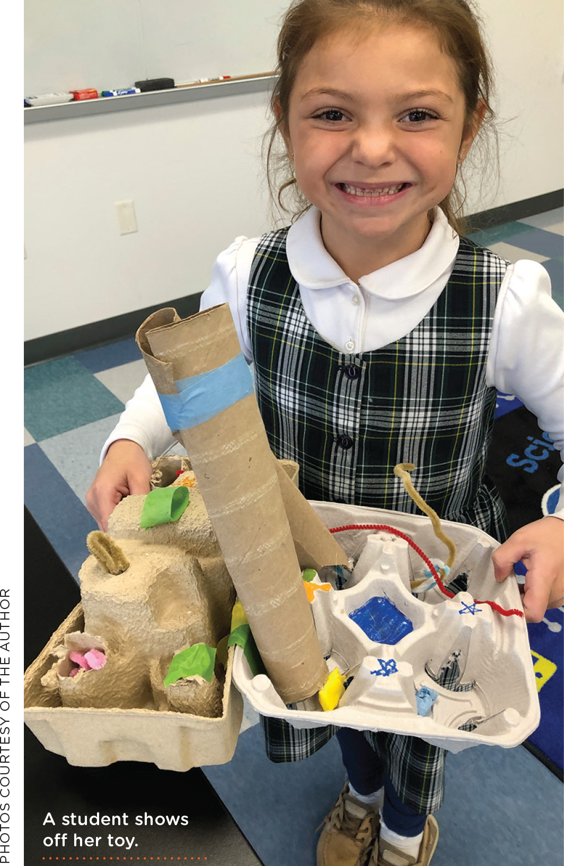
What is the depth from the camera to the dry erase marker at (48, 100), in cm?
162.4
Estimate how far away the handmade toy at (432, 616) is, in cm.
50.0
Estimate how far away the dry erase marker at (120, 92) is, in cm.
171.8
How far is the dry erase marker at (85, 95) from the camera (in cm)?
166.9
